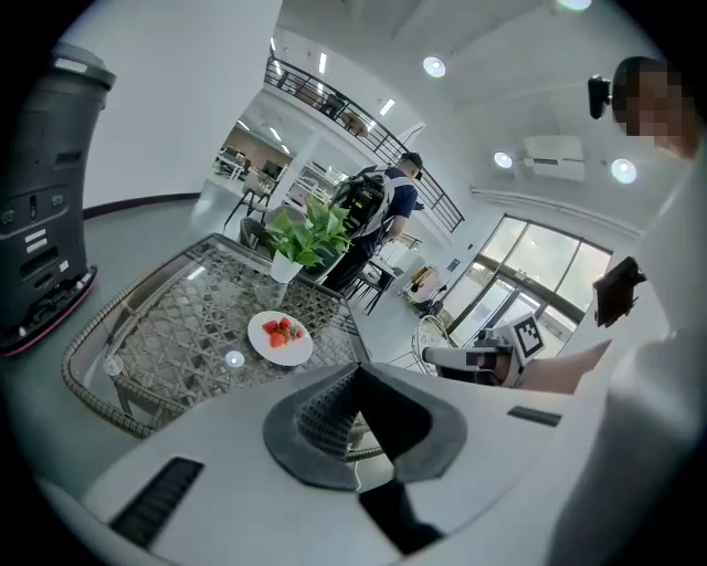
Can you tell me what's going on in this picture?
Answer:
A gripper's wide-angle camera looks over a glass-topped woven table in a bright, high-ceilinged room, with a potted plant and a plate of red fruit on the table and people nearby.
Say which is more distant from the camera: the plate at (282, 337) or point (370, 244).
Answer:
Depth comparison of the plate at (282, 337) and point (370, 244): the farther is point (370, 244).
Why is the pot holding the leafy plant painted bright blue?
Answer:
The plant's pot is white, not blue.
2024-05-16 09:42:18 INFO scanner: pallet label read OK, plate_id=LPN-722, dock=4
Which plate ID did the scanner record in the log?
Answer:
LPN-722
